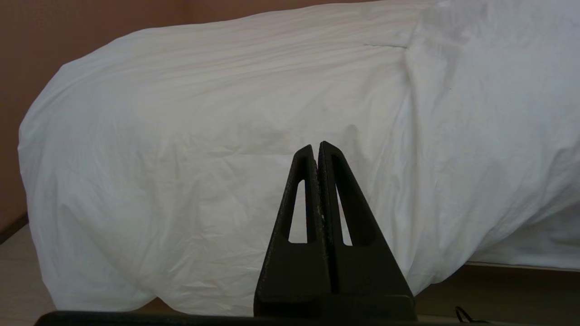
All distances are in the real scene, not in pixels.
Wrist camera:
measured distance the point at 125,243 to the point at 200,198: 16.4 centimetres.
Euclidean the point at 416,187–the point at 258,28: 90.5 centimetres.
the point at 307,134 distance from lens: 44.6 centimetres.
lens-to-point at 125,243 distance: 49.3 centimetres.
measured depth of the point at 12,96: 122.3 centimetres.
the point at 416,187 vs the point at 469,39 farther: The point at 469,39.
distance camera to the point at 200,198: 46.5 centimetres.
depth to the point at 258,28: 106.5 centimetres.
